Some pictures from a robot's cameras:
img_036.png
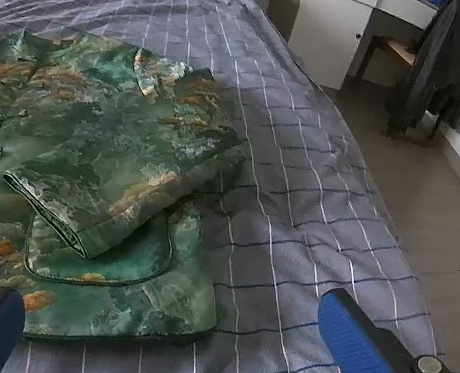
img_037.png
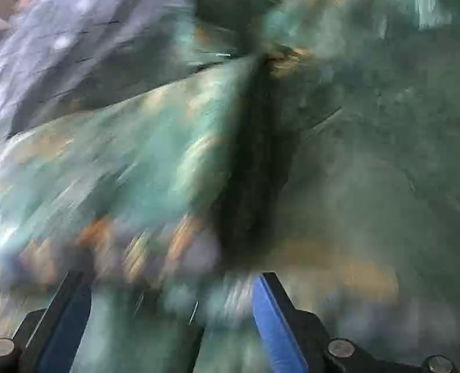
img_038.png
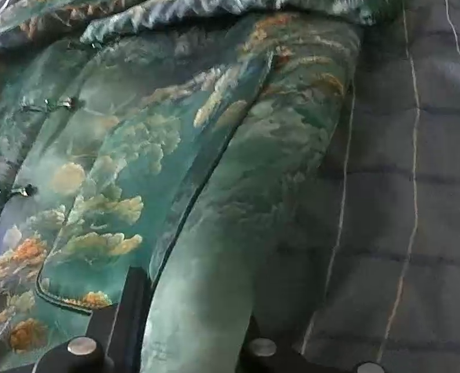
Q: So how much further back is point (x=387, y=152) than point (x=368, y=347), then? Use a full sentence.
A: From the viewpoint, point (x=387, y=152) is farther than point (x=368, y=347) by approximately 5.0 centimetres.
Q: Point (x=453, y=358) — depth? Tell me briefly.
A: Measured from the camera, point (x=453, y=358) is 14.3 centimetres away.
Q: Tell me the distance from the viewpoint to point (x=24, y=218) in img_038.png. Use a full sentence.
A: The camera is separated from point (x=24, y=218) in img_038.png by 23.5 centimetres.
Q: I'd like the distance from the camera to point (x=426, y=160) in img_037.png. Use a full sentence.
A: The estimated depth of point (x=426, y=160) in img_037.png from the camera is 16.8 centimetres.
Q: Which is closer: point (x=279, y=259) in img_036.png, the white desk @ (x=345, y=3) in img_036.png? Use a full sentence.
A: Depth-wise, of point (x=279, y=259) in img_036.png and the white desk @ (x=345, y=3) in img_036.png, the nearer is point (x=279, y=259) in img_036.png.
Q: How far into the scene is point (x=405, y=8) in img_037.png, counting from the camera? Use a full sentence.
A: Relative to the camera, point (x=405, y=8) in img_037.png sits at a depth of 20.9 centimetres.
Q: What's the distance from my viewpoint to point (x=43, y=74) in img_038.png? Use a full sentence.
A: Measured from the camera, point (x=43, y=74) in img_038.png is 33.5 centimetres away.
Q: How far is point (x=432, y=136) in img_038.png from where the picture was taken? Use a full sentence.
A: Seen from the camera, point (x=432, y=136) in img_038.png lies at a depth of 20.7 centimetres.
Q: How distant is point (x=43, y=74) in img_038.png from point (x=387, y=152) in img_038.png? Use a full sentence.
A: The real-world distance between point (x=387, y=152) in img_038.png and point (x=43, y=74) in img_038.png is approximately 33.7 centimetres.
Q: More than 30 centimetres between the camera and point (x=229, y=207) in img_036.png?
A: yes
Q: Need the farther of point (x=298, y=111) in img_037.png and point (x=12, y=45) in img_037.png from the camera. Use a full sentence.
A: In terms of distance to the camera, between point (x=298, y=111) in img_037.png and point (x=12, y=45) in img_037.png the larger belongs to point (x=12, y=45) in img_037.png.
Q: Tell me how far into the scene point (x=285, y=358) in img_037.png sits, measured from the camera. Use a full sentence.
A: The camera sees point (x=285, y=358) in img_037.png at a depth of 8.5 centimetres.
